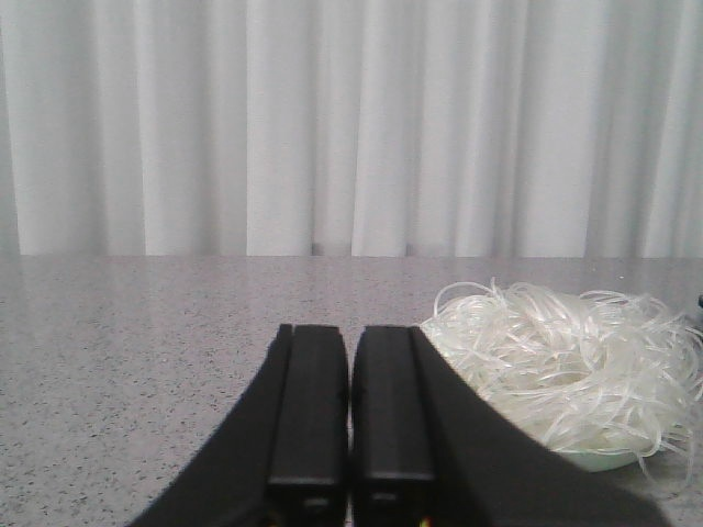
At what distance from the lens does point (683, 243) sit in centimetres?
76.8

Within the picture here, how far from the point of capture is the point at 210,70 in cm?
71.3

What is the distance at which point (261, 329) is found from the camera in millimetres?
480

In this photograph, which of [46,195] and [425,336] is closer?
[425,336]

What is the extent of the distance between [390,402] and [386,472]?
1.6 centimetres

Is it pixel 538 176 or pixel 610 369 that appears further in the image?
pixel 538 176

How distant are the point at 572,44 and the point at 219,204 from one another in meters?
0.514

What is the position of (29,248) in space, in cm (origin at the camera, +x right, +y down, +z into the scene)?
(-43.2, 1.3, 72.6)

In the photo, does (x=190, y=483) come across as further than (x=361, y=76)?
No

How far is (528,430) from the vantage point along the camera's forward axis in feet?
0.921

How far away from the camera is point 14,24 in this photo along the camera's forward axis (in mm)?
668

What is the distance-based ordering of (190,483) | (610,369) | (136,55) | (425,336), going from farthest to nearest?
(136,55) > (610,369) > (425,336) > (190,483)

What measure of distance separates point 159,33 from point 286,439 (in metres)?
0.706

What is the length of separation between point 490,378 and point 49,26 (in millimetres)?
684

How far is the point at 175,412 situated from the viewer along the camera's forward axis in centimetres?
34.3

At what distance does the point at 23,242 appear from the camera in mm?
723

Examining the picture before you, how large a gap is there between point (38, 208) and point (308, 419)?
29.89 inches

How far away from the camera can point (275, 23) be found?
0.676 m

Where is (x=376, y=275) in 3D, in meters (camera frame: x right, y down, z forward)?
(0.029, 0.044, 0.658)

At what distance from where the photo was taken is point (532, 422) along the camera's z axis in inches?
11.03

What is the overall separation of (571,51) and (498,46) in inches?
3.76

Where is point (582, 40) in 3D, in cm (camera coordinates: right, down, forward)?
(29.3, -25.3, 69.0)

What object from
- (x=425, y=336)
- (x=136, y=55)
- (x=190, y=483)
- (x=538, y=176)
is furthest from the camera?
(x=538, y=176)
